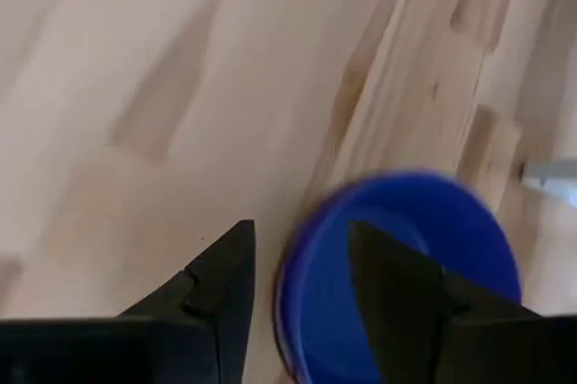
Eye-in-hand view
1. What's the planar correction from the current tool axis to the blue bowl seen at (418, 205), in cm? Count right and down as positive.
[6.6, 3.1]
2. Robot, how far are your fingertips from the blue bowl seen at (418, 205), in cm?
11.0
